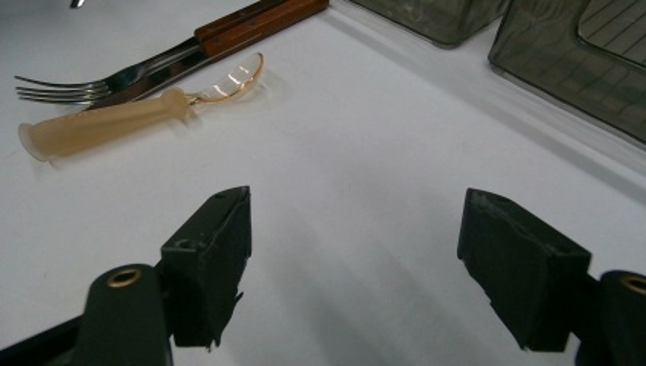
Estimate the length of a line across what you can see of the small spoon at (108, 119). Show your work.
Actual size: about 12.3 cm
Opposite edges: (23, 146), (259, 74)
Apparent size = sqrt((259 - 23)^2 + (146 - 74)^2) = 247 px
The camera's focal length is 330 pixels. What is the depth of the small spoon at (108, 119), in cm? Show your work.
Distance = focal length * actual size / apparent size = 330 * 12.3 / 247 = 16.4 cm
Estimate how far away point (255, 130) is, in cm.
17.6
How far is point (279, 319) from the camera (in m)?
0.118
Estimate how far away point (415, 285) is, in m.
0.121
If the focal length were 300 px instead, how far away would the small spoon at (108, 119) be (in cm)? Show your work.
Distance = focal length * actual size / apparent size = 300 * 12.3 / 247 = 14.9 cm
